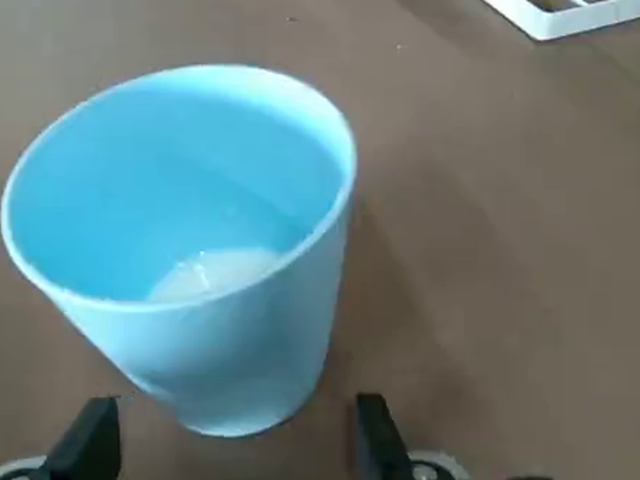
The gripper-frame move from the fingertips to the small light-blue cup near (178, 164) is 1.7cm to the left, 6.9cm up and 0.4cm forward.
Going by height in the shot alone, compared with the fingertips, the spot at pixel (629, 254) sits higher.
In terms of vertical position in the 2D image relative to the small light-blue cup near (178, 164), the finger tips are further down.
